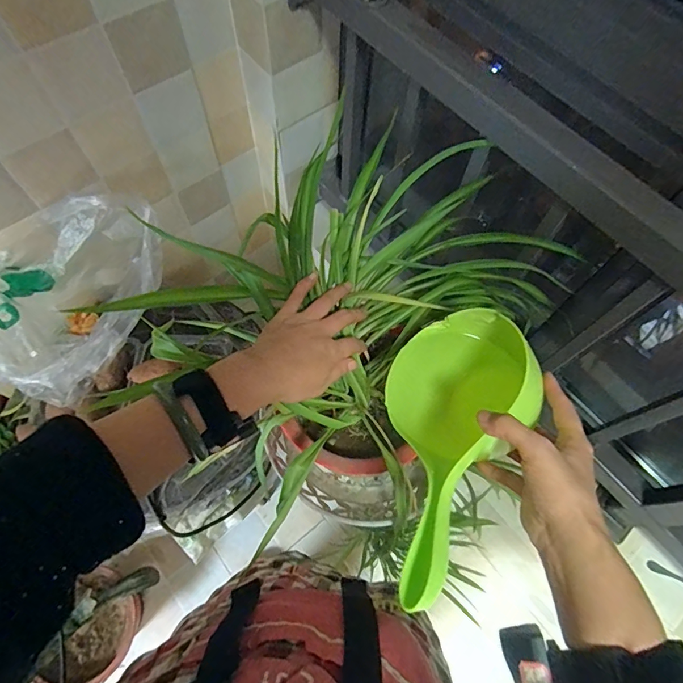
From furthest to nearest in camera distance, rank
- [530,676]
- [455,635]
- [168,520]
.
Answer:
[455,635] → [168,520] → [530,676]

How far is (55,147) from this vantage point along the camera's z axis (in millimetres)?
633

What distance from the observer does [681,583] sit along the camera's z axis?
2.397 ft

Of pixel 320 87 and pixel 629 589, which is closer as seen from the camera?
pixel 629 589

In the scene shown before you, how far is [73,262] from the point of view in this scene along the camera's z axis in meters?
0.762

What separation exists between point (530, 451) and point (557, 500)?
3.8 centimetres

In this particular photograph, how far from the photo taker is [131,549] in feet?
4.063

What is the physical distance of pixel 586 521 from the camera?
30.4 centimetres

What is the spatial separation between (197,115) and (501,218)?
551 mm

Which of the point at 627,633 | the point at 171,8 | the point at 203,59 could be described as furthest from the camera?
the point at 203,59

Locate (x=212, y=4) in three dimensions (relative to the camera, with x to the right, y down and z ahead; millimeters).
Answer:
(-186, -484, 633)

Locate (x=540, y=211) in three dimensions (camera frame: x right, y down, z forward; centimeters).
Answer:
(33.3, -21.7, 73.9)

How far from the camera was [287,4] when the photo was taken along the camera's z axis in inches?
23.70

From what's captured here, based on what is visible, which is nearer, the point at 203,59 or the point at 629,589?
the point at 629,589

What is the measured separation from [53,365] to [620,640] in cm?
75.0

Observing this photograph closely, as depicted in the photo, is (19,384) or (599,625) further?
(19,384)

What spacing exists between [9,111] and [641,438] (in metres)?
1.112

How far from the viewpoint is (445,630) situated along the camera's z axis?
1134 mm

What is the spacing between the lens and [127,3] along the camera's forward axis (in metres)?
0.563

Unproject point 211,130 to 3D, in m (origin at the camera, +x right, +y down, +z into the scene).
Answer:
(-0.234, -0.382, 0.796)

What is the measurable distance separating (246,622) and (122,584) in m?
0.909

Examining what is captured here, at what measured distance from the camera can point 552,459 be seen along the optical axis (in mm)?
330

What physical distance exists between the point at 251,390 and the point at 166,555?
1164mm
